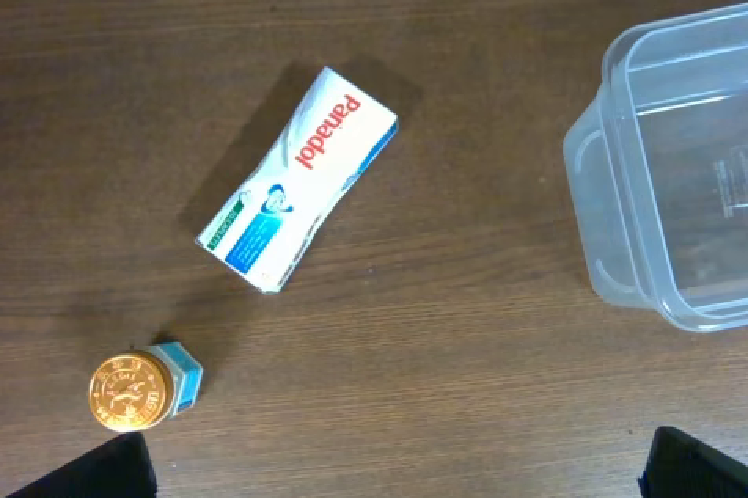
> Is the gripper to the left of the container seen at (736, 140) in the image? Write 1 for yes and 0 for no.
1
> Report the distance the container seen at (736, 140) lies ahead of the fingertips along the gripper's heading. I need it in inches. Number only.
9.8
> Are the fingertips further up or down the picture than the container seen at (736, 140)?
down
